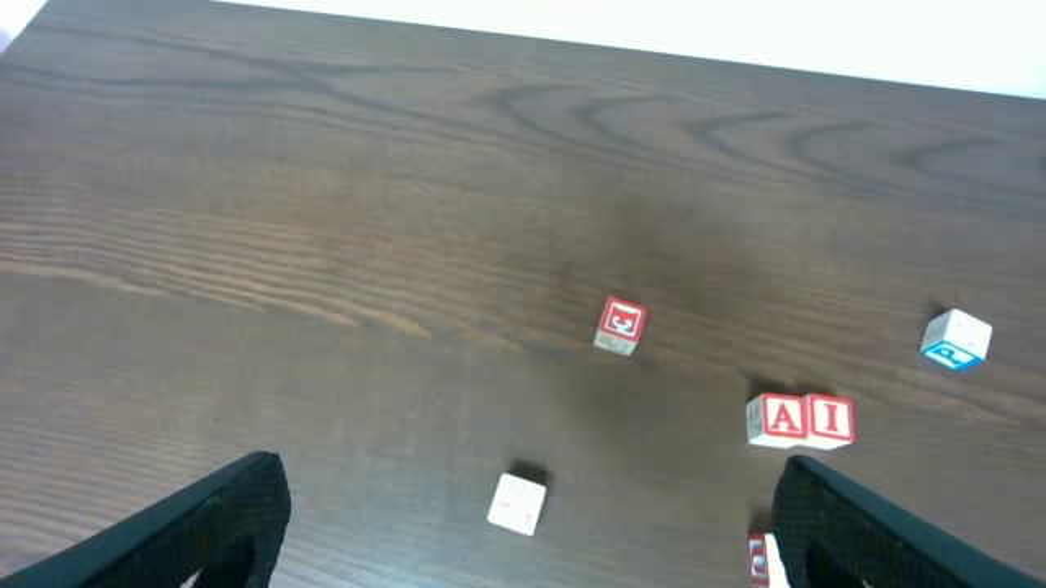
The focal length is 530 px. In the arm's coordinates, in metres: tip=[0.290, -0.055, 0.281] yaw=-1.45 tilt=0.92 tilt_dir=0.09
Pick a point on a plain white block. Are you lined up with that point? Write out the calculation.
Plain white block: pixel (514, 513)
Where the gripper would land if it went straight down: (508, 537)
Offset right in the image ≈ 0.003 m
Offset up in the image ≈ 0.013 m
Image right, in the arm's axes = (cos(yaw), sin(yaw)) = (cos(-1.45), sin(-1.45)) = (0.121, -0.993)
Image up, in the arm's axes = (-sin(yaw), cos(yaw)) = (0.993, 0.121)
Move = offset right × image right + offset up × image up = 0.003 × (0.121, -0.993) + 0.013 × (0.993, 0.121) = (0.013, -0.001) m
New position = tip + move = (0.290, -0.055) + (0.013, -0.001) = (0.303, -0.056) m
Length of the move = √(0.013² + (-0.001)²) = 0.013 m
Lined up (within 0.02 m)? 0.013 < 0.02, so yes
